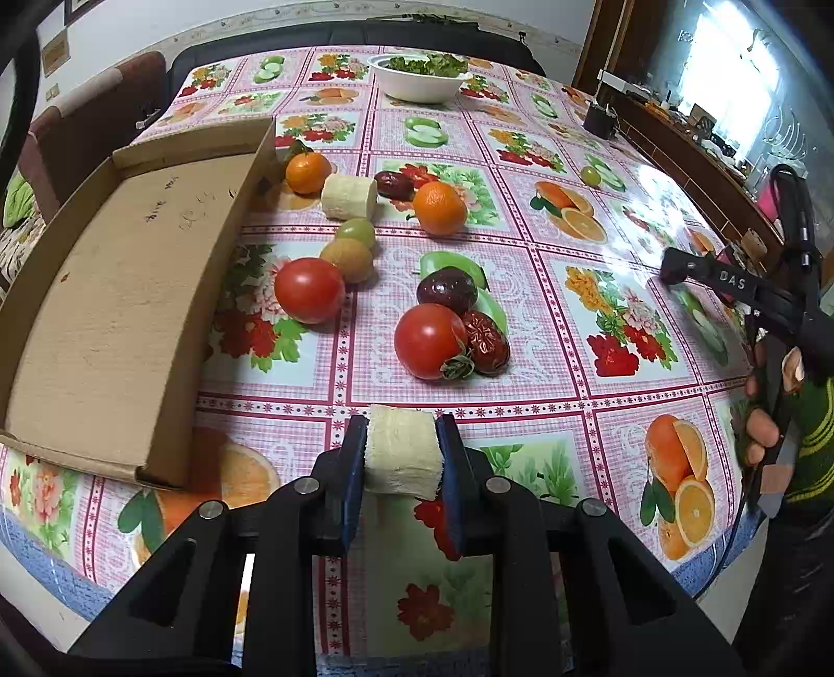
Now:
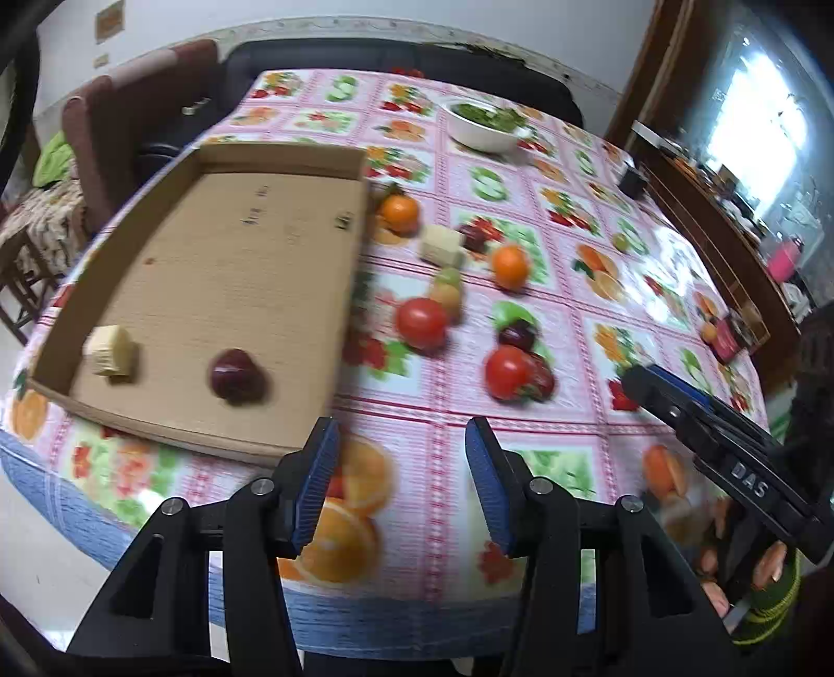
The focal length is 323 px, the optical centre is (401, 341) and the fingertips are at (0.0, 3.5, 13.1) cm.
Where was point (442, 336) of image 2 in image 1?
[344, 304]
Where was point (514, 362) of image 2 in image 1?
[437, 326]
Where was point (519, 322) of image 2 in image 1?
[447, 272]
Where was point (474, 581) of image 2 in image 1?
[393, 634]
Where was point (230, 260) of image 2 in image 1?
[127, 260]
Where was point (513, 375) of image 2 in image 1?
[436, 344]
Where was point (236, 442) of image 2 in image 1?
[87, 461]
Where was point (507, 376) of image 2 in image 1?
[428, 347]
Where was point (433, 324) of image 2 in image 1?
[319, 289]
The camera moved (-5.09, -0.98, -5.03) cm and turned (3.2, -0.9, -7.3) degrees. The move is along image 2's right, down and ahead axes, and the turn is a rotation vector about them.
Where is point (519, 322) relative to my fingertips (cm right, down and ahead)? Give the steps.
Same point in image 1: (447, 272)
Lens distortion: too large to triangulate
Depth by eye ≈ 21.0 cm
Right of the camera ≈ 8.1 cm
Down from the camera ≈ -1.3 cm
From the fingertips = (right, down, depth) - fingertips = (8.1, -1.3, 21.0) - (0.0, 3.5, 13.1) = (8.1, -4.8, 7.9) cm
Between the fingers? no
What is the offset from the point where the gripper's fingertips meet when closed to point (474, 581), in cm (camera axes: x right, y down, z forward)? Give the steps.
Same point in image 1: (393, 634)
Lens distortion: too large to triangulate
Depth by eye ≈ 12.5 cm
Right of the camera ≈ 3.7 cm
Down from the camera ≈ 12.0 cm
From the fingertips = (right, down, depth) - fingertips = (3.7, 12.0, 12.5) - (0.0, 3.5, 13.1) = (3.7, 8.5, -0.6) cm
Between the fingers? no
